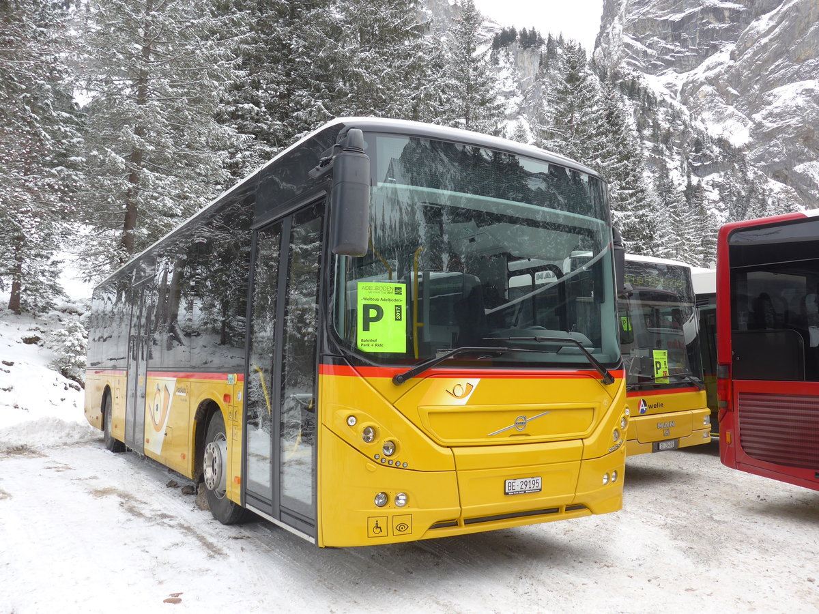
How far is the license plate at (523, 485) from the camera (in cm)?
438.6
